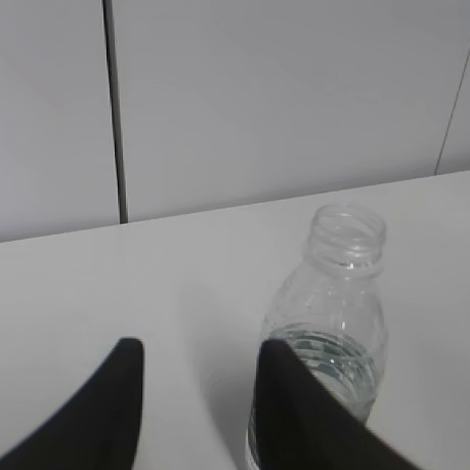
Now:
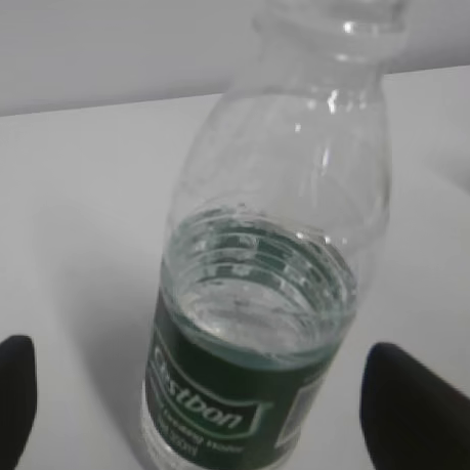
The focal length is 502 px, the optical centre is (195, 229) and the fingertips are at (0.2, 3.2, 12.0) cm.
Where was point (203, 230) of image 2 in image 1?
[286, 337]
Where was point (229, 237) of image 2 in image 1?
[303, 342]
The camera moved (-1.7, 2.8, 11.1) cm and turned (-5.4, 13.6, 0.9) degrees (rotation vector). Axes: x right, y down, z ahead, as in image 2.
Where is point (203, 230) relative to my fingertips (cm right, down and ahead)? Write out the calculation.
In image 1: (286, 337)
Lens distortion: small
With the camera's turn undone = (286, 337) rotated by (5.4, -13.6, -0.9) degrees = (167, 286)
Parallax in y = 286 − 230 = 56 px
Pixels from centre = 286 − 229 = 57 px
Depth = (focal length × move down − pixels from centre × move ahead) ÷ parallax = (502 × 2.8 − 57 × 11.1) ÷ 56 = (1405.6 − 632.7) ÷ 56 = 772.9 ÷ 56 = 13.8 cm
Right of the camera = (x − centre x) × depth ÷ focal length = (203 − 195) × 13.8 ÷ 502 = 0.2 cm
Down from the camera = (y − centre y) × depth ÷ focal length = (230 − 229) × 13.8 ÷ 502 = 0.0 cm
From the fingertips = (right, down, depth) − fingertips = (0.2, 0.0, 13.8) − (0.2, 3.2, 12.0) = (0.0, -3.2, 1.8) cm
Between the fingers? no
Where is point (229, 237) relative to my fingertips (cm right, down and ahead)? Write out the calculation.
In image 1: (303, 342)
Lens distortion: small
With the camera's turn undone = (303, 342) rotated by (5.4, -13.6, -0.9) degrees = (183, 290)
Parallax in y = 290 − 237 = 53 px
Pixels from centre = 290 − 229 = 61 px
Depth = (focal length × move down − pixels from centre × move ahead) ÷ parallax = (502 × 2.8 − 61 × 11.1) ÷ 53 = (1405.6 − 677.1) ÷ 53 = 728.5 ÷ 53 = 13.7 cm
Right of the camera = (x − centre x) × depth ÷ focal length = (229 − 195) × 13.7 ÷ 502 = 0.9 cm
Down from the camera = (y − centre y) × depth ÷ focal length = (237 − 229) × 13.7 ÷ 502 = 0.2 cm
From the fingertips = (right, down, depth) − fingertips = (0.9, 0.2, 13.7) − (0.2, 3.2, 12.0) = (0.7, -3.0, 1.7) cm
Between the fingers? no
